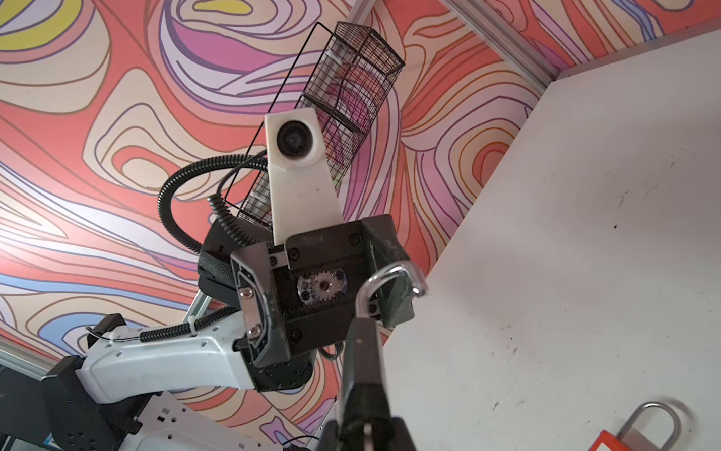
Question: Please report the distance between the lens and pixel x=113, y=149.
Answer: Roughly 64.8 centimetres.

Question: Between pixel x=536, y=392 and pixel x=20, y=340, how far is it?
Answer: About 95.4 centimetres, straight-line.

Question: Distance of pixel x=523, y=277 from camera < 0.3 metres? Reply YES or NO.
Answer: NO

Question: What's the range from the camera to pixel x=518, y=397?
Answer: That's 36.4 centimetres.

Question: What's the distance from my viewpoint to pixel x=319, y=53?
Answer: Estimated at 66.6 centimetres.

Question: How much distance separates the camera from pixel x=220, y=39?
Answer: About 64.2 centimetres.

